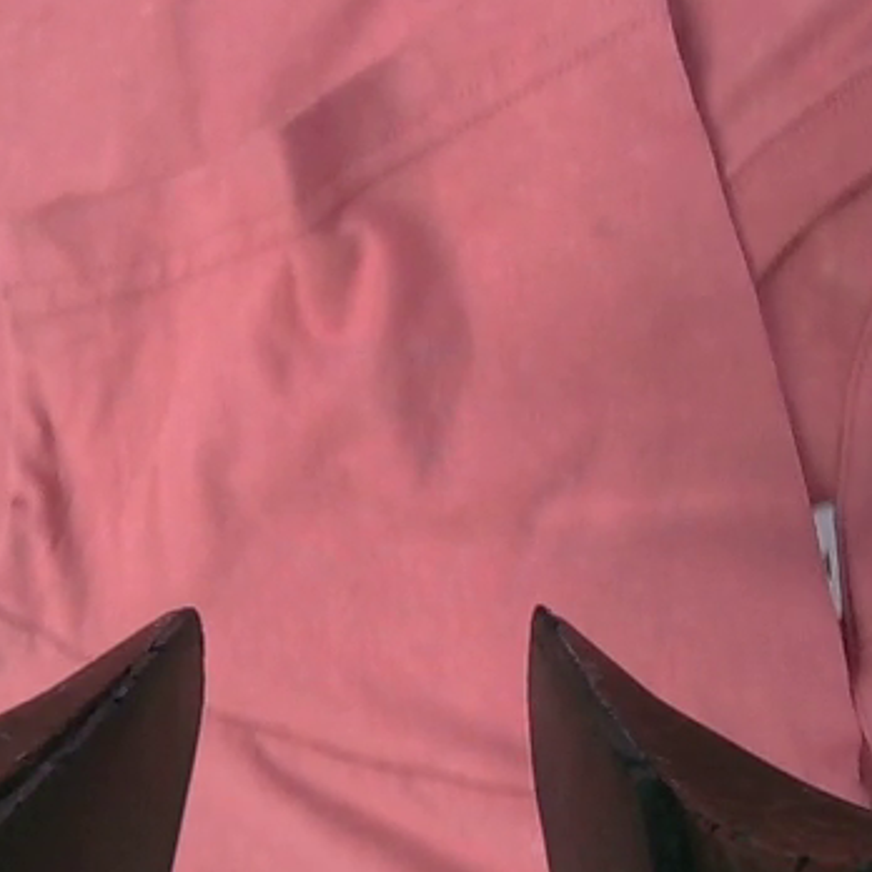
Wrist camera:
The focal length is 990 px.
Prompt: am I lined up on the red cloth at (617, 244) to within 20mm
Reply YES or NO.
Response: NO

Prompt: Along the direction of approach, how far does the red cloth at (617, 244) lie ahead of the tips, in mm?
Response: Approx. 92mm.

